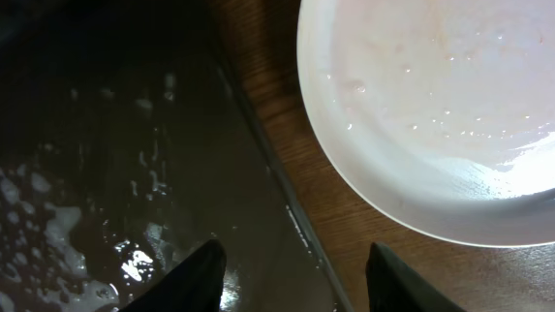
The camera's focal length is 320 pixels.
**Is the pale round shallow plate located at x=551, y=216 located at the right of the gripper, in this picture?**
yes

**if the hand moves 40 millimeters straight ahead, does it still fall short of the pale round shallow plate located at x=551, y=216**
yes

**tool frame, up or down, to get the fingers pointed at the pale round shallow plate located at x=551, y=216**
down

